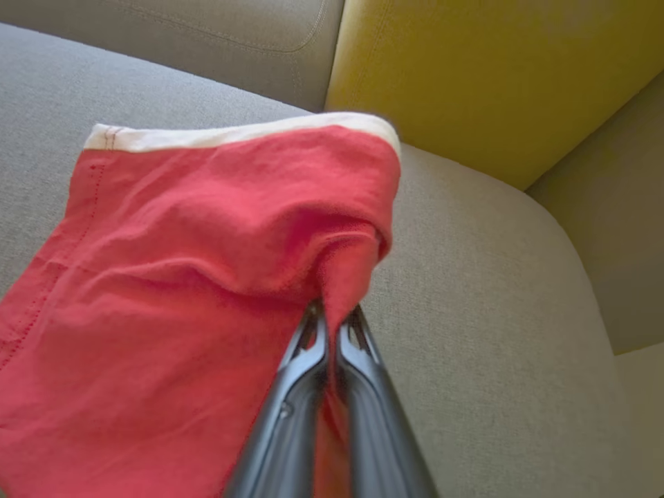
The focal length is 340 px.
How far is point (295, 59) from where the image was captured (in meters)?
0.47

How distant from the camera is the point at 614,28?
0.974ft

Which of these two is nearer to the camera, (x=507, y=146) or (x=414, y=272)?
(x=414, y=272)

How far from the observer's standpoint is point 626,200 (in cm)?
37.8

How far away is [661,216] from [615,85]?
0.14 metres

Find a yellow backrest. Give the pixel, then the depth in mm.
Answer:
(507,77), 348 mm

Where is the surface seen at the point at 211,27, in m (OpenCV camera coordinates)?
(-0.154, -0.284, 0.453)

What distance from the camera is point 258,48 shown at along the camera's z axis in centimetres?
45.9

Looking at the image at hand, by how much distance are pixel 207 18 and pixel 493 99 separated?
37.0 cm

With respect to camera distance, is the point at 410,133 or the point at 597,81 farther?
the point at 410,133

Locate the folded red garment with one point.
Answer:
[174,298]

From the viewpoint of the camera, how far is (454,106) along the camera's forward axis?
1.254 ft

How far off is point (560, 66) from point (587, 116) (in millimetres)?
65

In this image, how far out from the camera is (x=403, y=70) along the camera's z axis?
1.258 feet

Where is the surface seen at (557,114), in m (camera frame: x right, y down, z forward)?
(0.231, -0.138, 0.359)

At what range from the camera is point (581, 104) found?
34.8 centimetres

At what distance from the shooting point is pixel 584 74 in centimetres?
32.9

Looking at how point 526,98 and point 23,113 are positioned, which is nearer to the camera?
point 23,113

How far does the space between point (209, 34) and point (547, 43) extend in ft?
1.25
